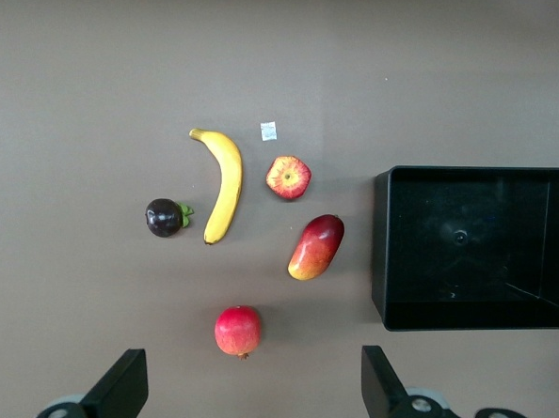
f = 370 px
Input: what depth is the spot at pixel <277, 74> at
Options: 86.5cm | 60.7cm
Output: 60.7cm
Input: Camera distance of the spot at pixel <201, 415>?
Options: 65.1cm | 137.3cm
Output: 65.1cm
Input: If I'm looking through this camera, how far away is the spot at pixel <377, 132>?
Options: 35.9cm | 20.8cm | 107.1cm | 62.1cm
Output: 62.1cm
